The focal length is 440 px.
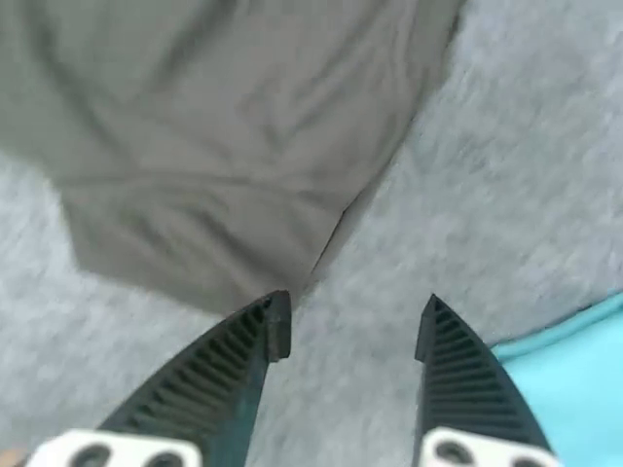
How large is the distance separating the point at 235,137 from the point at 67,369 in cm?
15.0

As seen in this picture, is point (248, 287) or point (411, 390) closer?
point (248, 287)

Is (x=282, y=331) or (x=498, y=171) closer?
(x=282, y=331)

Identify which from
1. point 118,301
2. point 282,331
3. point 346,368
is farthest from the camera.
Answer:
point 346,368

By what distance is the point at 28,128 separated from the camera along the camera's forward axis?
0.660ft

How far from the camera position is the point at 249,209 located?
8.78 inches

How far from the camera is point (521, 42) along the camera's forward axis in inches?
8.60

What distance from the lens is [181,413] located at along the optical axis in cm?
8.4

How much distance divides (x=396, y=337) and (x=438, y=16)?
16.9 cm

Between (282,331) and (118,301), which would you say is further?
(118,301)

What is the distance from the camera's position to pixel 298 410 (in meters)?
0.255

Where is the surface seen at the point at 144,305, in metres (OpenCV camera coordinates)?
(-0.092, 0.037, 0.228)

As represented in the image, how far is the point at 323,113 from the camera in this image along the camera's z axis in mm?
216

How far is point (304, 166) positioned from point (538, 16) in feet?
0.449

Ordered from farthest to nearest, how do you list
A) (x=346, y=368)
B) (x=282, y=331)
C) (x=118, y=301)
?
(x=346, y=368) > (x=118, y=301) > (x=282, y=331)

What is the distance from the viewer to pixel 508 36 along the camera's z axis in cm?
21.7

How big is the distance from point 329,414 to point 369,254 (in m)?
0.100

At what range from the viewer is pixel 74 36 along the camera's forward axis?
194 mm

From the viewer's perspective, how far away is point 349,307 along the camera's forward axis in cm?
24.3

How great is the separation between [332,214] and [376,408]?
121 mm

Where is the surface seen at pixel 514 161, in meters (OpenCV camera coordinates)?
(0.103, -0.039, 0.234)

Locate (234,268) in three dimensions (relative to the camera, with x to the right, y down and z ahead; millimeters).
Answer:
(-46, 18, 229)

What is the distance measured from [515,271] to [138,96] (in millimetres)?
218
